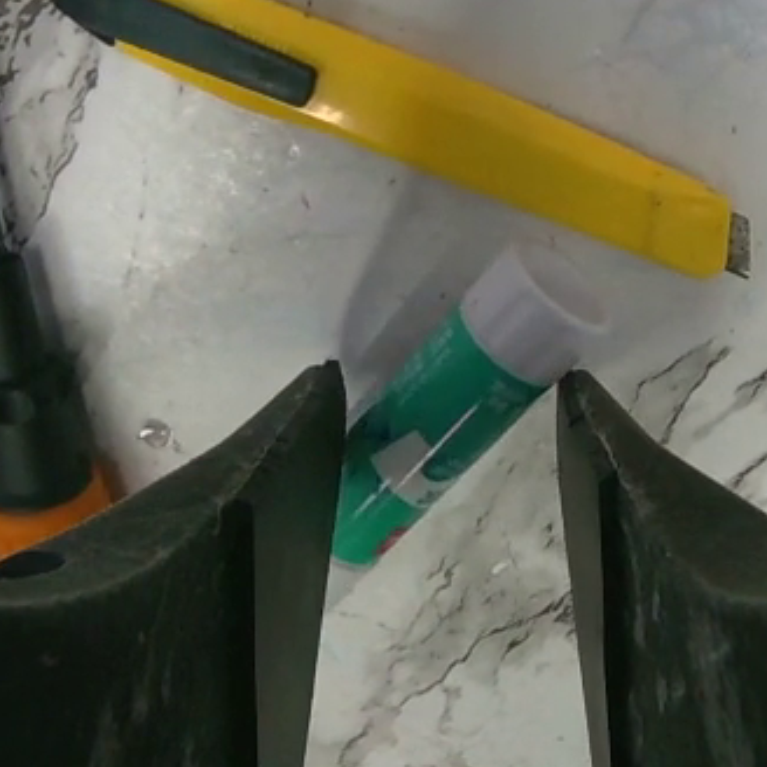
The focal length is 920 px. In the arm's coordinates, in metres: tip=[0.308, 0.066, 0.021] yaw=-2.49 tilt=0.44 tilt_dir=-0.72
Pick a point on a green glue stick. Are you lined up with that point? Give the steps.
Green glue stick: at (529, 316)
Spot straight below the gripper: (450, 395)
Gap right in the picture ≈ 0.013 m
Gap up in the picture ≈ 0.019 m
Picture right, in the arm's axes = (cos(yaw), sin(yaw)) = (cos(-2.49), sin(-2.49)) = (-0.795, -0.606)
Picture up, in the arm's axes = (-sin(yaw), cos(yaw)) = (0.606, -0.795)
Move = gap right * picture right + gap up * picture up = 0.013 * (-0.795, -0.606) + 0.019 * (0.606, -0.795) = (0.001, -0.023) m
Target = tip + move = (0.308, 0.066) + (0.001, -0.023) = (0.309, 0.043) m
Distance to move = sqrt(0.001^2 + (-0.023)^2) = 0.023 m
Lined up (within 0.02 m)? 0.023 >= 0.02, so no
